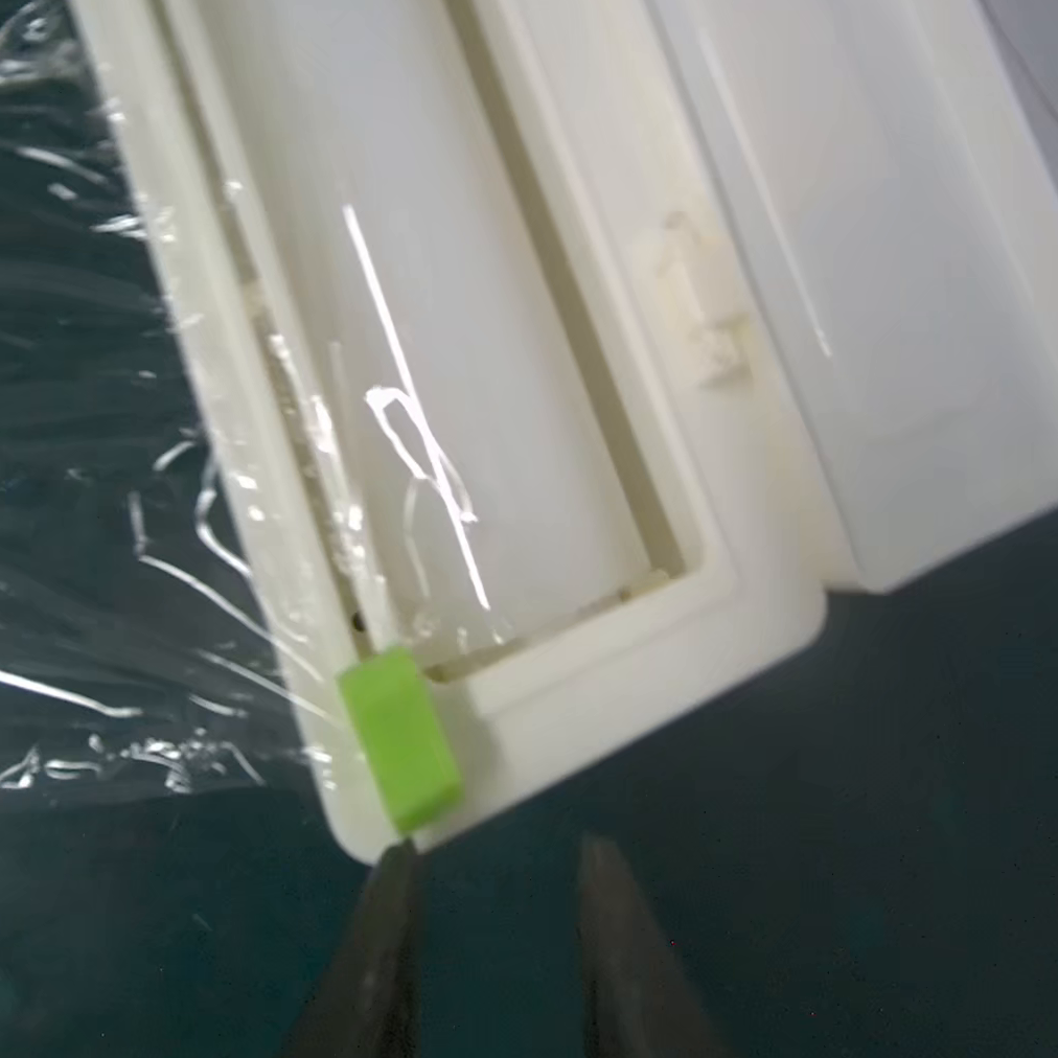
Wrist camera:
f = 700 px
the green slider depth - 10.3cm.
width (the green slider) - 1.1cm.
